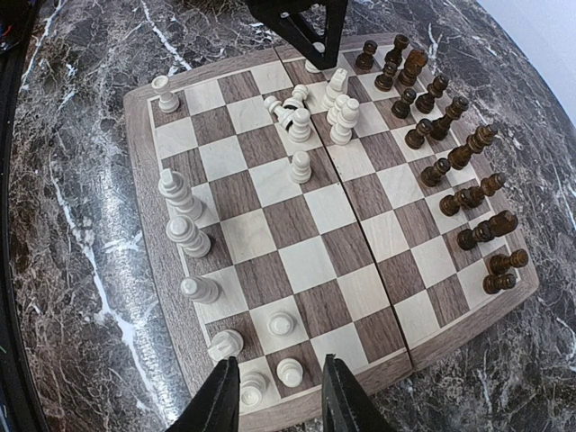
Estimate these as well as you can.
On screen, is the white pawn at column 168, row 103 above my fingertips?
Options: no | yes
yes
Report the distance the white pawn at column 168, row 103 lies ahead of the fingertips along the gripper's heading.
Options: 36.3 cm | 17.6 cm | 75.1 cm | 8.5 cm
17.6 cm
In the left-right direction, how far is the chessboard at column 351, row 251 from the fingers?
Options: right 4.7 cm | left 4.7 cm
right 4.7 cm
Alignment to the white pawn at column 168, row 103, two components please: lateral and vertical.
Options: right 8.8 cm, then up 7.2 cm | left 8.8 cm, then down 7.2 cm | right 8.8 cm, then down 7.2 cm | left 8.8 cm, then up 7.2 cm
left 8.8 cm, then up 7.2 cm
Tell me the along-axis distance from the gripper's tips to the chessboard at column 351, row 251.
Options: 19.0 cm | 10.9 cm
10.9 cm
